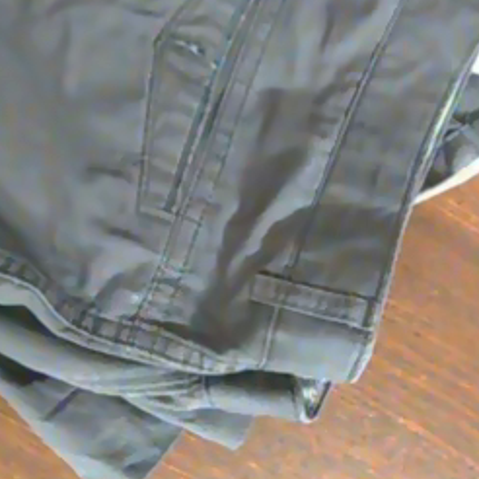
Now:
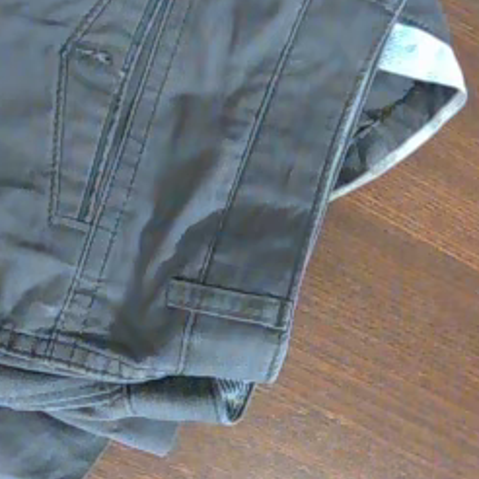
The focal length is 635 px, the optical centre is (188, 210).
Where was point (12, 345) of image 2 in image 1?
[96, 330]
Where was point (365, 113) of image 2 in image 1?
[453, 116]
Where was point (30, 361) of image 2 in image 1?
[112, 346]
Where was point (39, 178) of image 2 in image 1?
[129, 166]
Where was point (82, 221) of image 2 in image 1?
[169, 211]
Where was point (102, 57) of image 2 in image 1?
[195, 49]
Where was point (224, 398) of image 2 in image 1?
[303, 395]
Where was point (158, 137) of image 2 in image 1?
[246, 131]
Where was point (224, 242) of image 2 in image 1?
[311, 239]
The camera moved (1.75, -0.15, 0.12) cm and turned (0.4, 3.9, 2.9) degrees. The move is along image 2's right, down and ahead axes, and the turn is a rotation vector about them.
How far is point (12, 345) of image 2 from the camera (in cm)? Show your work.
In image 1: (96, 330)
Lens distortion: small
Without the rotation = (96, 330) rotated by (-0.4, -3.9, -2.9) degrees = (58, 342)
Shift in x = 58 - 12 = 46 px
Pixels from centre = 58 - 188 = -130 px
Depth = (focal length * move right - pixels from centre * move ahead) / shift = (635 * 1.75 - (-130) * 0.12) / 46 = (1111.25 - (-15.6)) / 46 = 1126.85 / 46 = 24.5 cm
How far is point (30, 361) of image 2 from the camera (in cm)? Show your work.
In image 1: (112, 346)
Lens distortion: small
Without the rotation = (112, 346) rotated by (-0.4, -3.9, -2.9) degrees = (75, 357)
Shift in x = 75 - 30 = 45 px
Pixels from centre = 75 - 188 = -113 px
Depth = (focal length * move right - pixels from centre * move ahead) / shift = (635 * 1.75 - (-113) * 0.12) / 45 = (1111.25 - (-13.56)) / 45 = 1124.81 / 45 = 25.0 cm
